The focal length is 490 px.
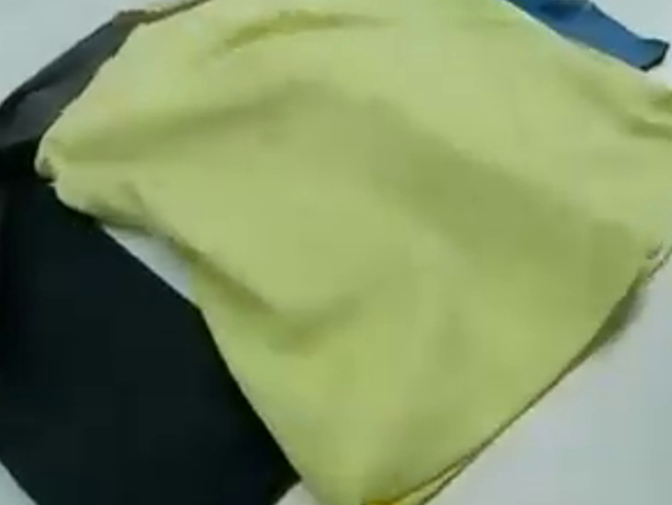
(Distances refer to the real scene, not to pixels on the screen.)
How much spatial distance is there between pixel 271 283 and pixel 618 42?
324mm

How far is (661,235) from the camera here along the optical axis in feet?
0.602

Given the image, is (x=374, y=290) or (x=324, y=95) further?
(x=324, y=95)

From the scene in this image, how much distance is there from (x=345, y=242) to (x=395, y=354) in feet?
0.165

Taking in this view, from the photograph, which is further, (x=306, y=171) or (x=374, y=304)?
(x=306, y=171)

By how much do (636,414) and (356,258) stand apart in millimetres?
115

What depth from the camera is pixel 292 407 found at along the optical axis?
0.465 feet

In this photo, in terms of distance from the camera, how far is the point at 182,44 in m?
0.310

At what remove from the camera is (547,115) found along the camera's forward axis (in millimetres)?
236

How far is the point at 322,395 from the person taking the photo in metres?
0.143

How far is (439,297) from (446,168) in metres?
0.067

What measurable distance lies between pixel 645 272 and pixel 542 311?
0.184ft

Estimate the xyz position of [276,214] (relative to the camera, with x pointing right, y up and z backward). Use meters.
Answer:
(-0.024, 0.015, -0.192)

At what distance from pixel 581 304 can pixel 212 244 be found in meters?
0.140

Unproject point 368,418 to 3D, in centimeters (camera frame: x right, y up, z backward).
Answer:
(0.9, -4.8, -13.5)

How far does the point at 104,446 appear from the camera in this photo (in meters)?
0.137

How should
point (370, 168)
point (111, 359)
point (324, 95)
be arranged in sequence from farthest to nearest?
point (324, 95), point (370, 168), point (111, 359)

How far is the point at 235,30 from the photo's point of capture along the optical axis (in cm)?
31.6

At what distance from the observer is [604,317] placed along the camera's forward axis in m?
0.157

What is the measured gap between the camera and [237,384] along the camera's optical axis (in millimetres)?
150

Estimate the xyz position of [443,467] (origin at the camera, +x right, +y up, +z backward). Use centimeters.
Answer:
(3.1, -6.2, -12.9)

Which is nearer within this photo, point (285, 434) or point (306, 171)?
point (285, 434)

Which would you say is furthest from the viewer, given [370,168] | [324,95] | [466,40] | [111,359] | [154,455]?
[466,40]
